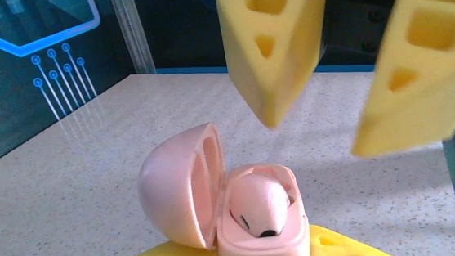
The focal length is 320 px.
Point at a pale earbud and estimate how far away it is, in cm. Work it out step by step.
Pixel: (260, 201)
Edge pixels: (230, 206), (289, 204)
Size in pixels = √((289 - 230)² + (206 - 204)²) = 59 px
True size ≈ 1.3 cm
Distance from the camera = focal length · true size / size in pixels = 320 · 1.3 / 59 = 7.1 cm
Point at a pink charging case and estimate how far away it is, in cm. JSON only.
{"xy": [185, 188], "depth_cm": 6.0}
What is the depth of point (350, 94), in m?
0.574
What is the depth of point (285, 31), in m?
0.077
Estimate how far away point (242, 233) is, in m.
0.065
